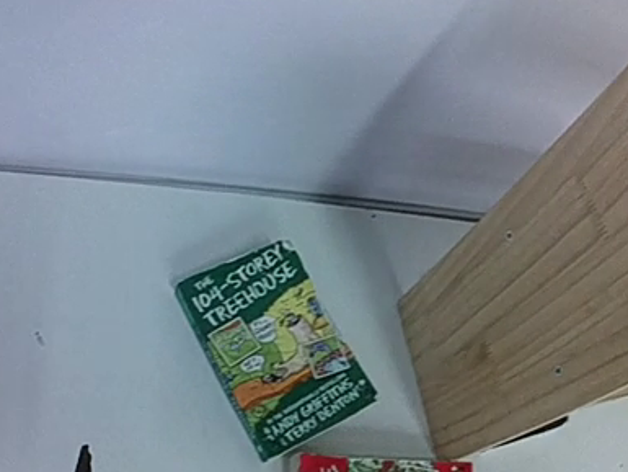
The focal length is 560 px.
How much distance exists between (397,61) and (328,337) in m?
0.29

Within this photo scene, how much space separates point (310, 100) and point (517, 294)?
29.4cm

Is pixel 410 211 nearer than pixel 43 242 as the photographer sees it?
No

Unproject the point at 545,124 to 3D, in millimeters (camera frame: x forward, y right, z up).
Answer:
(665, 297, 145)

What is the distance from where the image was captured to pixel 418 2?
49.0 centimetres

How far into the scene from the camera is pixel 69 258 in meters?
0.54

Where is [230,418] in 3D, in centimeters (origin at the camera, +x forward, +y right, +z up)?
(51.2, -8.1, -17.5)

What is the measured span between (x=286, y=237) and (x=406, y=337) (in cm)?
18.2

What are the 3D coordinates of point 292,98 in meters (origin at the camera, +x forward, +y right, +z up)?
(0.579, -0.023, 0.145)

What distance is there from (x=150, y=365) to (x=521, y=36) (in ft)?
1.66

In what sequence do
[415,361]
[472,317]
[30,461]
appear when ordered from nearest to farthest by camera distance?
1. [30,461]
2. [472,317]
3. [415,361]

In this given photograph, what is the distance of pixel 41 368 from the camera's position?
47.3 centimetres

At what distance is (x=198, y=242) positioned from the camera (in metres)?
0.61

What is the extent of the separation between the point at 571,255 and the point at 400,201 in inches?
14.83

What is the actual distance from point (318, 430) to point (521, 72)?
17.44 inches

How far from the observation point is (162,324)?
21.33 inches

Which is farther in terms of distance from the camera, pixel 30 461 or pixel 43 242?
pixel 43 242

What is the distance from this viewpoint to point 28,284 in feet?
1.68

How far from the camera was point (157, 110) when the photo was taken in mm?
561

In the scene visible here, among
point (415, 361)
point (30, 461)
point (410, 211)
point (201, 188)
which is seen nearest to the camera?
point (30, 461)

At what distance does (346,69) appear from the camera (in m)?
0.55

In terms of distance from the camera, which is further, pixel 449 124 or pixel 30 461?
pixel 449 124

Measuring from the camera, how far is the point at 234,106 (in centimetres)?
57.6
